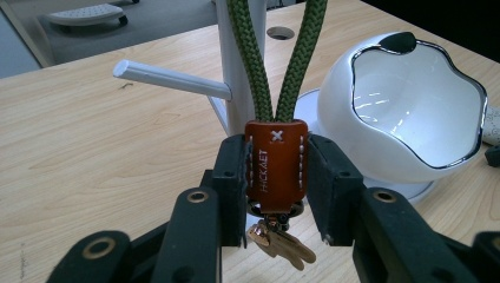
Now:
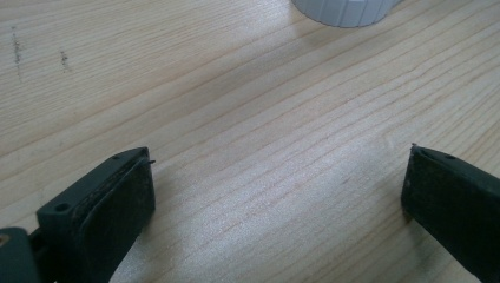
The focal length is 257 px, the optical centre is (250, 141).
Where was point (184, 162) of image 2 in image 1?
out of view
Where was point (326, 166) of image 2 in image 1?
out of view
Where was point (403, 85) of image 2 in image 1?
out of view
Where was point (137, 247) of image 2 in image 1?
out of view
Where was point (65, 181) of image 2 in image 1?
out of view
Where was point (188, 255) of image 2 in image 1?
out of view
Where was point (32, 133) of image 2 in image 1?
out of view
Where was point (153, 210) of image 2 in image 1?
out of view
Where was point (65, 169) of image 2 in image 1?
out of view
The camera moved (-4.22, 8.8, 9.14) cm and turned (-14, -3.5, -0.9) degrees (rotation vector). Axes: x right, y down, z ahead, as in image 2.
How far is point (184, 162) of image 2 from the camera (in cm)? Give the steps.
Match in image 1: out of view, so can't triangulate
Depth ≈ 10.2 cm
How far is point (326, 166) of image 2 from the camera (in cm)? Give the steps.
Match in image 1: out of view, so can't triangulate
Depth ≈ 10.1 cm
